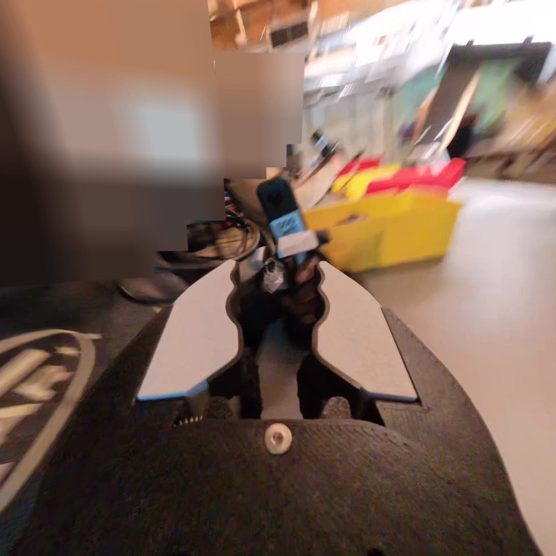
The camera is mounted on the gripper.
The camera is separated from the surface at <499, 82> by 434.7 centimeters.
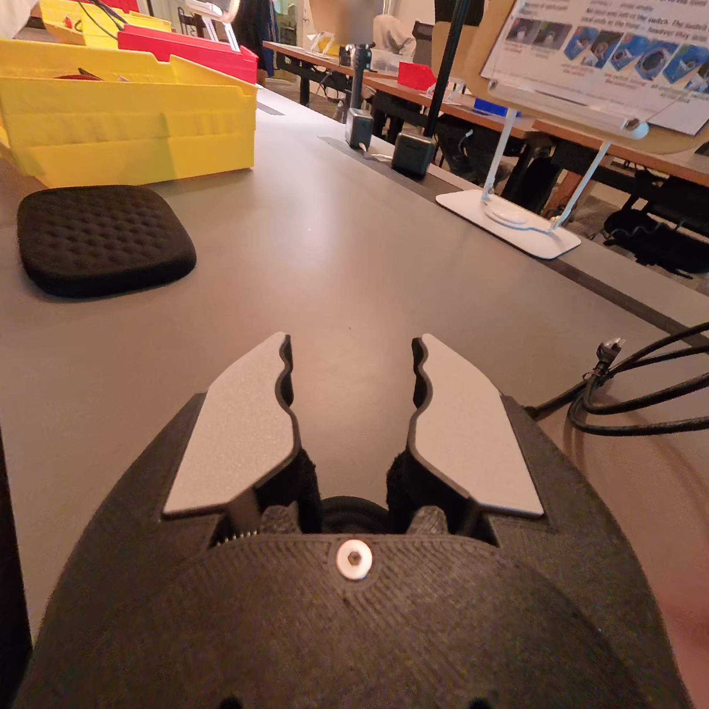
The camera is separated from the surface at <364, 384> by 23.1 centimeters.
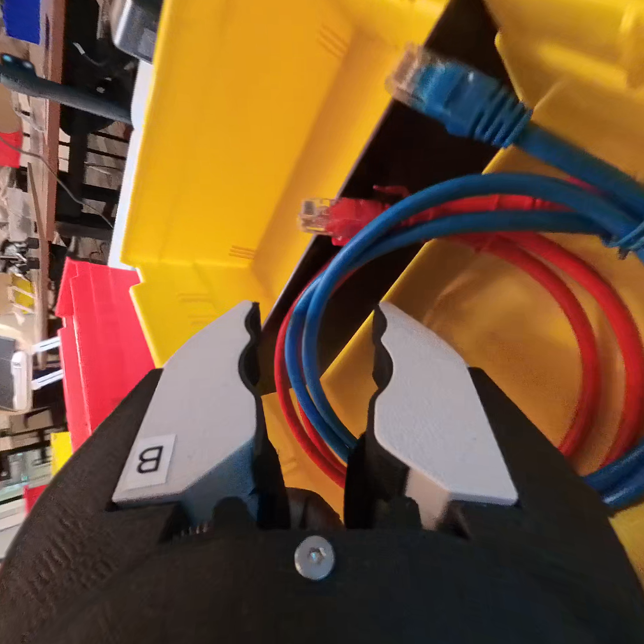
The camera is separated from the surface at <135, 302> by 21.9 centimeters.
